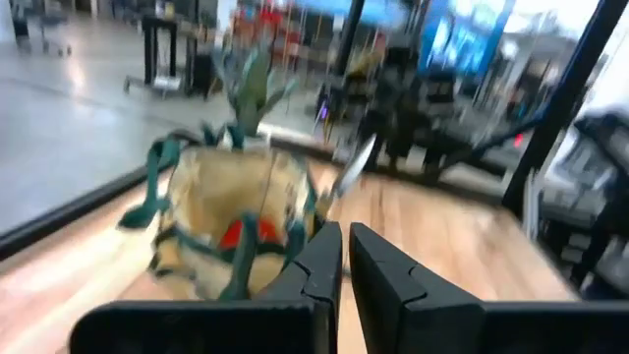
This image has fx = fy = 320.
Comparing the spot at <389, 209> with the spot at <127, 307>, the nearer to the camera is the spot at <127, 307>.
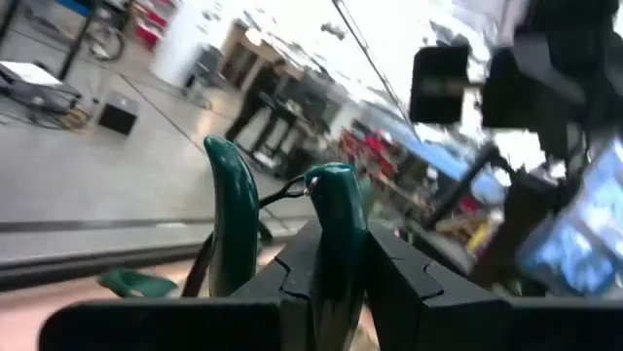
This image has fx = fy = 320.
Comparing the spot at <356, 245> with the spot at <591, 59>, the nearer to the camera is the spot at <356, 245>.
